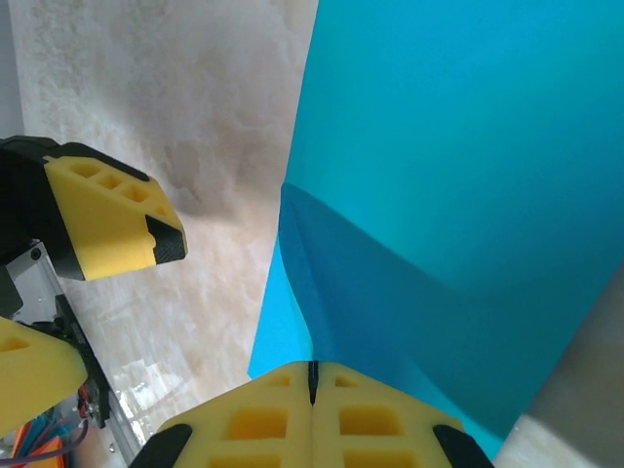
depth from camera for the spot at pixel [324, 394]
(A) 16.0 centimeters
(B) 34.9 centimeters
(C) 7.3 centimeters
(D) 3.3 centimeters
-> (C)
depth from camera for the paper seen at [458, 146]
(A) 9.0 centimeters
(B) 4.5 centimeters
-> (A)
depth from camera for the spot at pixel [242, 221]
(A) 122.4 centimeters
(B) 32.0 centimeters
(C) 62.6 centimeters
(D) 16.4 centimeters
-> (D)
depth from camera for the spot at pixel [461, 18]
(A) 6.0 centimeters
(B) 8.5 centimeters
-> (B)
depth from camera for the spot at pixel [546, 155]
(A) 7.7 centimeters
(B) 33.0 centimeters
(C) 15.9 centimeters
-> (A)
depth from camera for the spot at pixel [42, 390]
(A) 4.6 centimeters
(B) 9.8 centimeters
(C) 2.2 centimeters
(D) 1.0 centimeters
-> (B)
